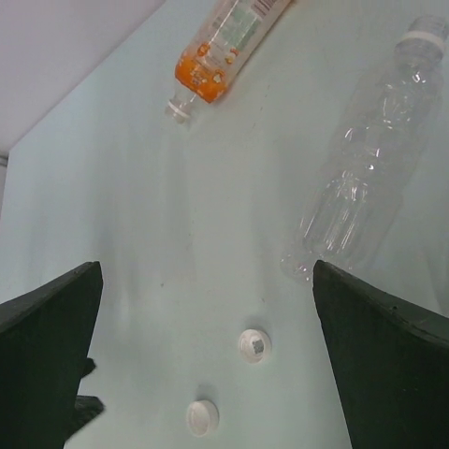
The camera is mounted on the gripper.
Is the claw left of the bottle near (238, 23)?
a. No b. Yes
b.
Considering the location of the small white cap near (201, 413), what displacement along the camera's left/right, up/down and forward/back would the bottle near (238, 23) need to reach it?
a. right by 3.9 centimeters, up by 40.0 centimeters, back by 1.8 centimeters b. left by 3.9 centimeters, up by 40.0 centimeters, back by 1.8 centimeters c. left by 3.9 centimeters, down by 40.0 centimeters, back by 1.8 centimeters d. right by 3.9 centimeters, down by 40.0 centimeters, back by 1.8 centimeters
c.
